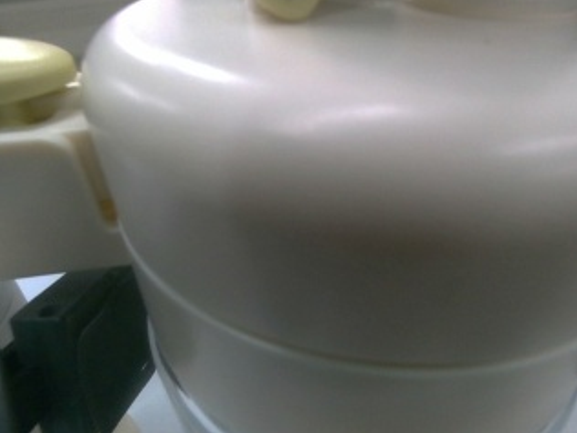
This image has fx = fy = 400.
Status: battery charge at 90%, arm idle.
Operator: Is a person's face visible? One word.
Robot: No
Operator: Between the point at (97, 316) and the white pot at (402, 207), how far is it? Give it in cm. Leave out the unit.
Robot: 4.8
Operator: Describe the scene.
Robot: A glossy off-white rounded object fills most of the view, with a seam running around it. A pale piece topped with a yellowish part joins it on the left, and another yellowish part shows at the top edge. A dark block-like part sits at the lower left.
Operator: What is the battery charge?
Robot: 90%
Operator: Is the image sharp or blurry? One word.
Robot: Blurry
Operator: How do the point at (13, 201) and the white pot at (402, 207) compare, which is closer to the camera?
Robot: white pot
